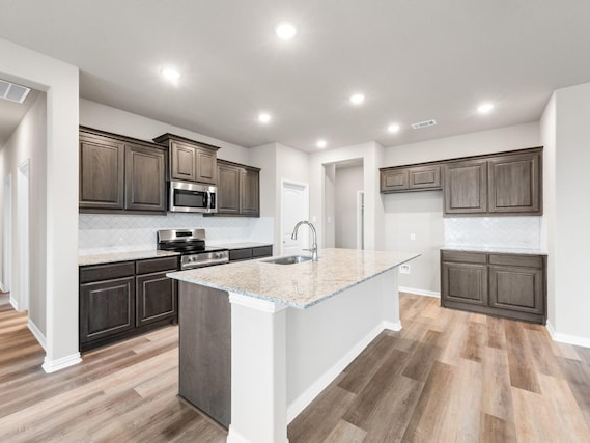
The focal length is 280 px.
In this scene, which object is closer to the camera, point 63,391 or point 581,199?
point 63,391

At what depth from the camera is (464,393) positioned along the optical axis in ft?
7.16

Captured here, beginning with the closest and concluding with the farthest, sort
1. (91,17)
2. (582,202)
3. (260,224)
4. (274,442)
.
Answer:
(274,442), (91,17), (582,202), (260,224)

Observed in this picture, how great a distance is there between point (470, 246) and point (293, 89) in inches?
142

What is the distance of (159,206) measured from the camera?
3.62 m

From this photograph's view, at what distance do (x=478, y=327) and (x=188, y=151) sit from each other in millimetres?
4382

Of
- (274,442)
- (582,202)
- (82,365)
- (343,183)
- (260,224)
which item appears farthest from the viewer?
(343,183)

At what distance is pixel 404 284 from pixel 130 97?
517 cm

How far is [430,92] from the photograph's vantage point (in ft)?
10.6

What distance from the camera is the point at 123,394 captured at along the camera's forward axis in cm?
206

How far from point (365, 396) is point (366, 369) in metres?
0.39

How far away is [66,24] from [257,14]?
4.60 feet

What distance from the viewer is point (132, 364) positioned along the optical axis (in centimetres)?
250

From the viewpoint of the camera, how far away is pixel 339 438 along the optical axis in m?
1.71

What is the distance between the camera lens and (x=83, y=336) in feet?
8.63

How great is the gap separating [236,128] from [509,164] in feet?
12.9

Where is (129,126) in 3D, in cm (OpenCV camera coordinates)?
(-219, -125, 366)

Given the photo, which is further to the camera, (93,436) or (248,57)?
(248,57)

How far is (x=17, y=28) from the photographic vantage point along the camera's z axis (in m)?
2.04

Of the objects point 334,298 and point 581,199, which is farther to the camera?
point 581,199

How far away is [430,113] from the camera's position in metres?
3.83

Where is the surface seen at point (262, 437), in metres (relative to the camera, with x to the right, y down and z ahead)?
(-0.17, 1.14, 1.50)

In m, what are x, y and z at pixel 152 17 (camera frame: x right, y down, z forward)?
(-1.00, -1.44, 1.97)
